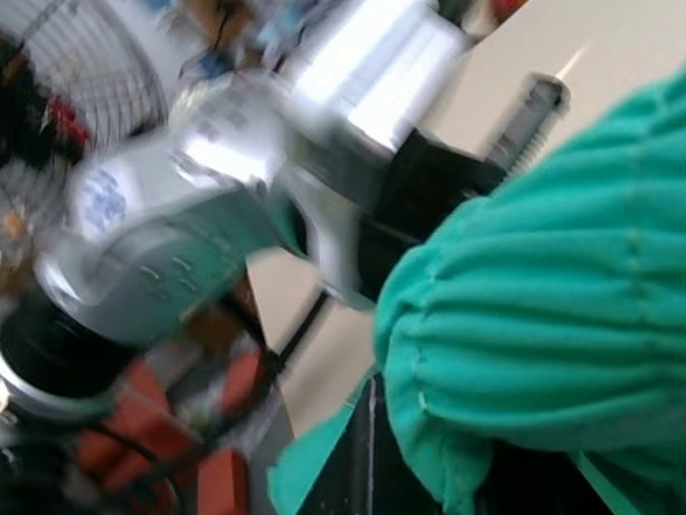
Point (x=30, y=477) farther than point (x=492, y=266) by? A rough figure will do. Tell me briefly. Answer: 23cm behind.
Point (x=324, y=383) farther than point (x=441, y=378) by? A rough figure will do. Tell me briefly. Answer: 30cm behind.
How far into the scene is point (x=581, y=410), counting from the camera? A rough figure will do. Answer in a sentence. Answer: It's roughly 6cm from the lens.
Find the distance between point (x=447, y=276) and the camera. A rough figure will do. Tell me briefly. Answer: Maybe 6cm.
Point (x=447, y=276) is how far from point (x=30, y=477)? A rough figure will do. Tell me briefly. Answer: approx 29cm
